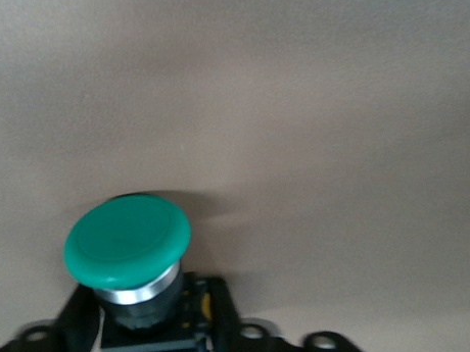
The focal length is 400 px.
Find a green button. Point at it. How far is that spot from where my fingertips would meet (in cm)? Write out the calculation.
Where the fingertips would meet: at (154, 298), depth ≈ 16.4 cm
Green button: at (133, 236), depth ≈ 12.0 cm
Forward = object depth - fingertip depth = 12.0 - 16.4 = -4.4 cm
Right of the fingertips ≈ -0.3 cm
Down from the fingertips ≈ -3.6 cm
Total distance = √(forward² + right² + down²) = √((-4.4)² + (-0.3)² + (-3.6)²) = 5.7 cm
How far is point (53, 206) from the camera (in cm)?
13.7
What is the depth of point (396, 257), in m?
0.145
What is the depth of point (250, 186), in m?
0.133
